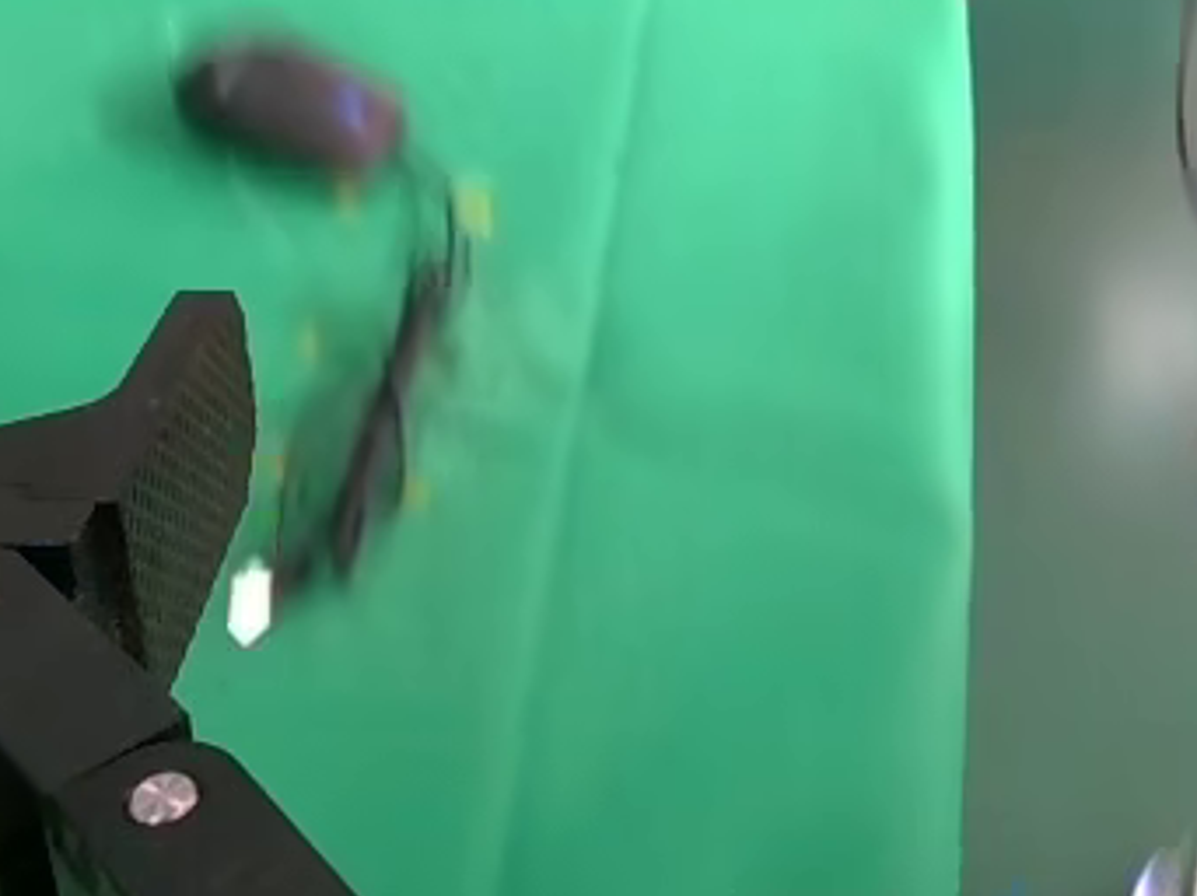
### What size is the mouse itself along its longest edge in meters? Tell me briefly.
0.101 m, roughly.

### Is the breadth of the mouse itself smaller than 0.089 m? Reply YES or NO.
YES

